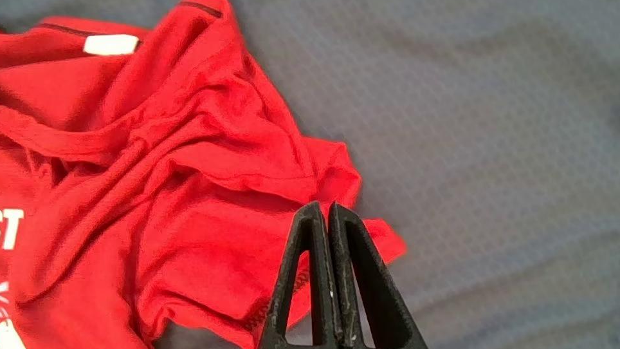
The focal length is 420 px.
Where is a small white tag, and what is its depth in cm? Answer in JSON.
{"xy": [103, 45], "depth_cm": 25.6}
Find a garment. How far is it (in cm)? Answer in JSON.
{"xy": [98, 179], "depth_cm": 24.8}
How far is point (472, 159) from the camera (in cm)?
25.5
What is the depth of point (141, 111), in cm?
25.5
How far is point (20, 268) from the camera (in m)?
0.238
